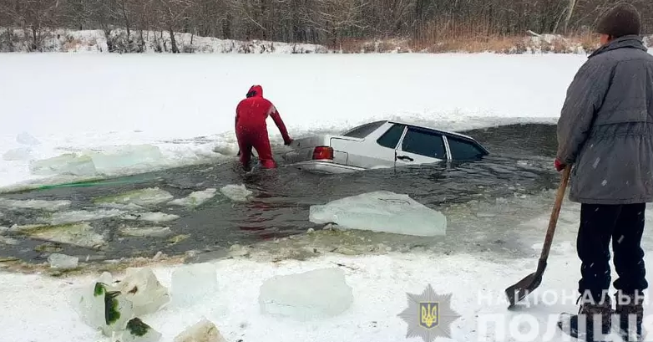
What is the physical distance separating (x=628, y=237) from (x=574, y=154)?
0.61 metres

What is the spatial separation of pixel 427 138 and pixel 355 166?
1.31m

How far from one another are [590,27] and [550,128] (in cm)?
2413

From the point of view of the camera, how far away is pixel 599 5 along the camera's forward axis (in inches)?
1336

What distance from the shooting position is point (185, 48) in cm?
3155

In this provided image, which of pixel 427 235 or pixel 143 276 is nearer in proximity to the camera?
pixel 143 276

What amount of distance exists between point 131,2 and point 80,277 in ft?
98.8

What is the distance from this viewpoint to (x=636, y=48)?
115 inches

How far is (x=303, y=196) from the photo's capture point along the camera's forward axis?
707 centimetres

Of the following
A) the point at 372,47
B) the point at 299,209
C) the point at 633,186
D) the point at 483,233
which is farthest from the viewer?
the point at 372,47

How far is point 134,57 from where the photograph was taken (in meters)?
26.8

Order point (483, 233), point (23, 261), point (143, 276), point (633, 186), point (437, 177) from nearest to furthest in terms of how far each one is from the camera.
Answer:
point (633, 186)
point (143, 276)
point (23, 261)
point (483, 233)
point (437, 177)

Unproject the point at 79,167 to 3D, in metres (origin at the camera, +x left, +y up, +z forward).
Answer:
(3.95, 0.05, 8.08)

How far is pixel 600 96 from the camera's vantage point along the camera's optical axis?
2.89 m

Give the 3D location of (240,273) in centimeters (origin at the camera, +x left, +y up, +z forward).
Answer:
(70, -83, 413)

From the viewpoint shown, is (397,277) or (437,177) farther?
(437,177)

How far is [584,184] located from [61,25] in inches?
1488

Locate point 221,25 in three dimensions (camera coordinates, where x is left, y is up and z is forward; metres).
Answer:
(7.17, 9.94, 34.40)

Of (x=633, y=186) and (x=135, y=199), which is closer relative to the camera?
(x=633, y=186)

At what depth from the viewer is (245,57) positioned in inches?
1069

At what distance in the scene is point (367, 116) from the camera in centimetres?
1351

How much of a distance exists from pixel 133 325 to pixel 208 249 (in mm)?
2006

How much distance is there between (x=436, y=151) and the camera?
8.09 m
